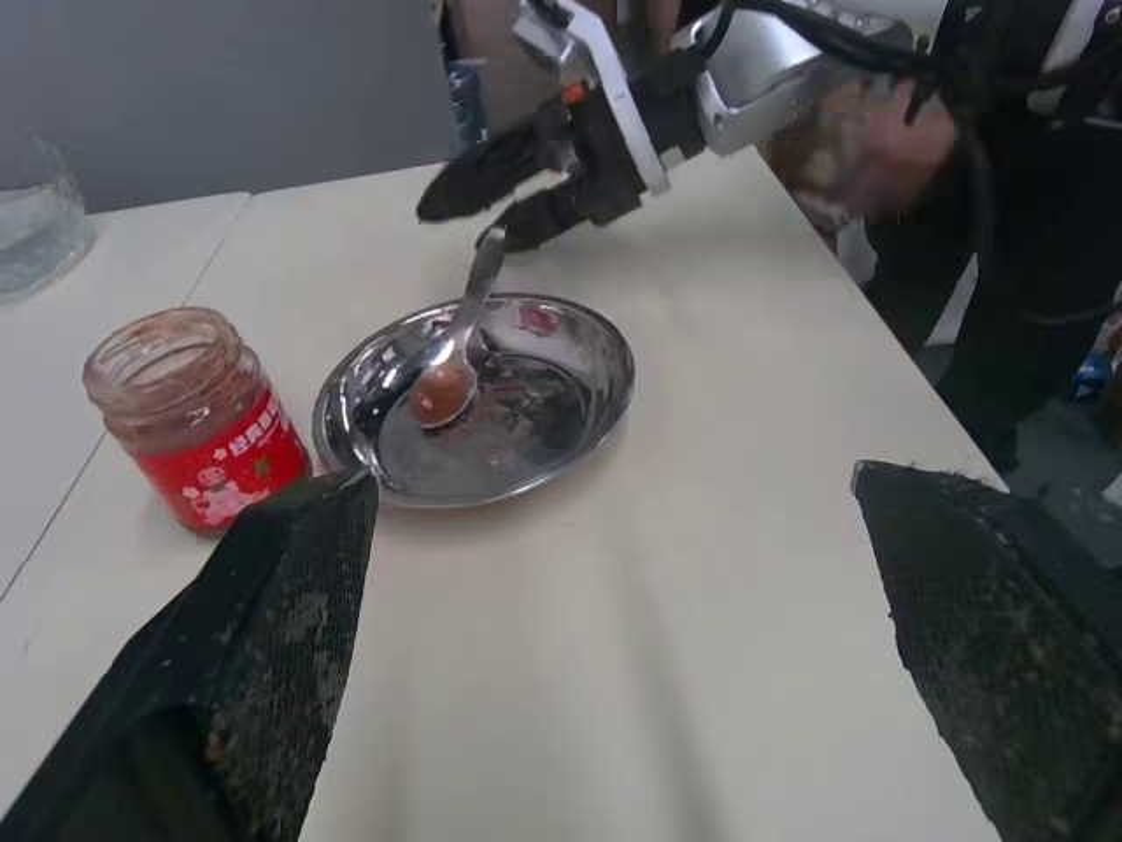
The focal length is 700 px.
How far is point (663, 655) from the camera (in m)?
0.219
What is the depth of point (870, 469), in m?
0.099
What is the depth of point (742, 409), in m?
0.298
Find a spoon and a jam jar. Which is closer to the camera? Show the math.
Spoon: at (442, 393), depth: about 31.1 cm
Jam jar: at (184, 395), depth: about 24.1 cm
Compare the depths: 24.1 < 31.1
Answer: jam jar
